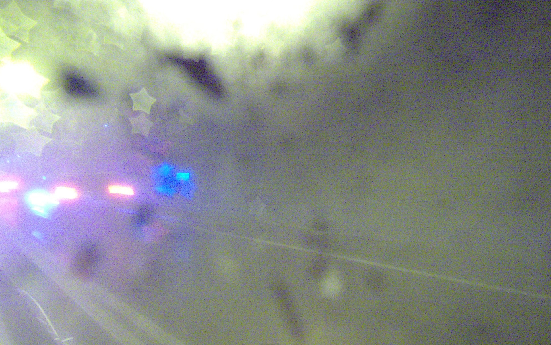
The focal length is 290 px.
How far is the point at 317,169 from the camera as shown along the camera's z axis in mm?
7561

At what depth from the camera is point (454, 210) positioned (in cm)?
543

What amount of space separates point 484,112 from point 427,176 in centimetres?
147

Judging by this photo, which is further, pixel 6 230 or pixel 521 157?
pixel 6 230

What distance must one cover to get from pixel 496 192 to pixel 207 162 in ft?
28.1

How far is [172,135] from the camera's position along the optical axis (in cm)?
1223

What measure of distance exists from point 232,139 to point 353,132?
14.2 feet

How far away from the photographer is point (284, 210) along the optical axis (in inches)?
317

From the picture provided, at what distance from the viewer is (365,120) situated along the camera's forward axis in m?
6.63

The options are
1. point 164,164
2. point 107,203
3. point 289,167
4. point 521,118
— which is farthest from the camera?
point 164,164

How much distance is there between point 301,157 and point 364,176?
73.3 inches

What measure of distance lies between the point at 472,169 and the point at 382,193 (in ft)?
5.64

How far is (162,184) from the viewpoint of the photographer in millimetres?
12752

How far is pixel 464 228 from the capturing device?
17.3 ft

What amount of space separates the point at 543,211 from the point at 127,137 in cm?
1610

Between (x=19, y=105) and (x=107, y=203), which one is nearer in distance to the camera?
(x=107, y=203)

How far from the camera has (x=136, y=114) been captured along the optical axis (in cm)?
1355

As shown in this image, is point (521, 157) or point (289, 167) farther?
point (289, 167)

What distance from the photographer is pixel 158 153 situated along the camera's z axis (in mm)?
13114

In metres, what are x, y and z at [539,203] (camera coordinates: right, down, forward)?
(4.36, 0.50, 4.66)

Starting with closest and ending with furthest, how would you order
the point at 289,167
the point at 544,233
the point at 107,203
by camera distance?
1. the point at 544,233
2. the point at 107,203
3. the point at 289,167

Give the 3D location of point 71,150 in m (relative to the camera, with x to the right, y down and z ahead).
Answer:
(-15.33, -1.57, 21.92)

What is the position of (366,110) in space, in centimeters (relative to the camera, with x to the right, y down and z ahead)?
(220, -136, 660)
